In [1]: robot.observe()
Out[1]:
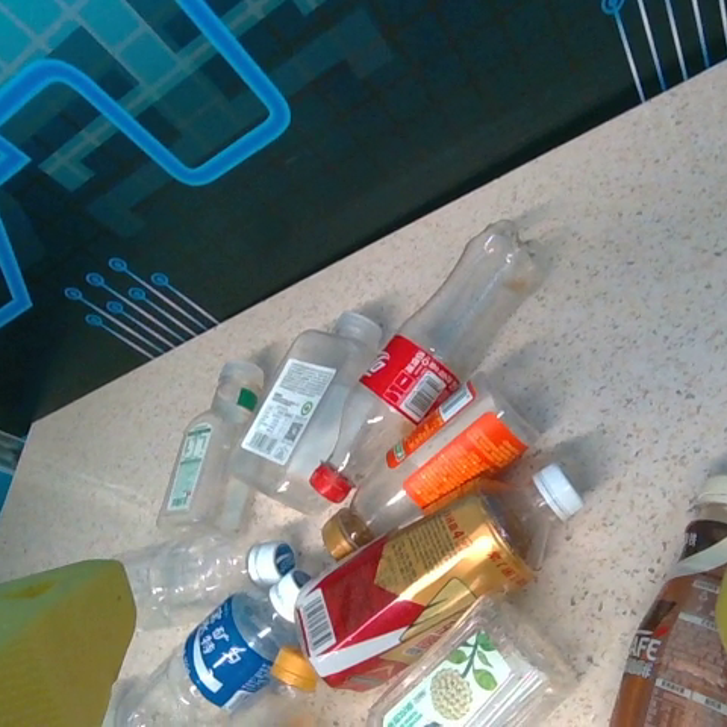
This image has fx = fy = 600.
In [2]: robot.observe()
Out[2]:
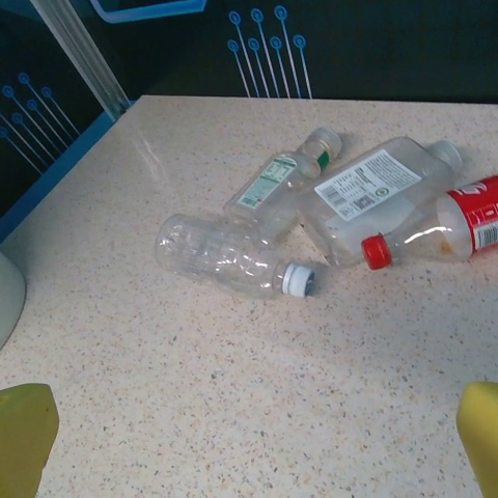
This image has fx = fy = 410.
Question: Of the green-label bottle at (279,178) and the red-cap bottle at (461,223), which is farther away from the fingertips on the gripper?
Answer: green-label bottle

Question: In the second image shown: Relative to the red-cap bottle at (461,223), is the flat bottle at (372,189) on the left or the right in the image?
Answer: left

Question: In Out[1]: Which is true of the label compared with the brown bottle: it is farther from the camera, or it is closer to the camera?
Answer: farther

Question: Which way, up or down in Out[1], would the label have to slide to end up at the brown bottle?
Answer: down

